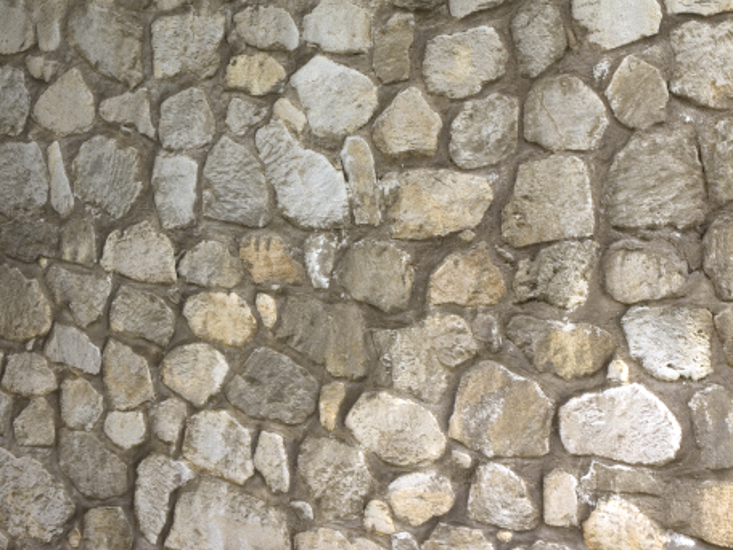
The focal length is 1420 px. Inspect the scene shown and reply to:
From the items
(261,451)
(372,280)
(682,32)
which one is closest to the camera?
(682,32)

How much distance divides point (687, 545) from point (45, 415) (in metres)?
1.51

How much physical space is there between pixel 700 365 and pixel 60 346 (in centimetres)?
147

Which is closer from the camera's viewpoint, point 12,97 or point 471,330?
point 471,330

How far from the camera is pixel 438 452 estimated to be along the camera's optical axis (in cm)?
265

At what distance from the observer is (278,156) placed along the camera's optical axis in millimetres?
2766

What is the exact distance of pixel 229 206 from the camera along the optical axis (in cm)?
285

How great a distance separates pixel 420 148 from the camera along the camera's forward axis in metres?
2.59

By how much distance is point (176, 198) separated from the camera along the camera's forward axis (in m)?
2.92

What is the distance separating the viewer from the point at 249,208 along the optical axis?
9.26 ft

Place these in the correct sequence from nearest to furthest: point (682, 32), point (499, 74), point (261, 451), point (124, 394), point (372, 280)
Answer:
point (682, 32) → point (499, 74) → point (372, 280) → point (261, 451) → point (124, 394)

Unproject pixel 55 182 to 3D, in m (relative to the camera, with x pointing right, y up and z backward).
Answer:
(-0.69, 0.21, -3.12)

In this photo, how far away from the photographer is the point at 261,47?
2.75 meters

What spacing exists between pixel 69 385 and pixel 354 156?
3.08 ft

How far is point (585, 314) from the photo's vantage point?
96.4 inches

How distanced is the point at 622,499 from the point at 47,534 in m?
1.46

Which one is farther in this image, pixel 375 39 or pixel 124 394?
pixel 124 394

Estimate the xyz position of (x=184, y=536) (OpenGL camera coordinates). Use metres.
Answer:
(-0.39, -0.56, -3.04)

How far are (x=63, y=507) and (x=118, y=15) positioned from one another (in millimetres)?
1132

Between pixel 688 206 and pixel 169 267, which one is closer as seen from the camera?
pixel 688 206

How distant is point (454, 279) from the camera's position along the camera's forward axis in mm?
2579

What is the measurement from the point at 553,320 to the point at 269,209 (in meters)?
0.64

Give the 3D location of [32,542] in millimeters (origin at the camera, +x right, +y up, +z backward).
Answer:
(-786, -631, -3315)
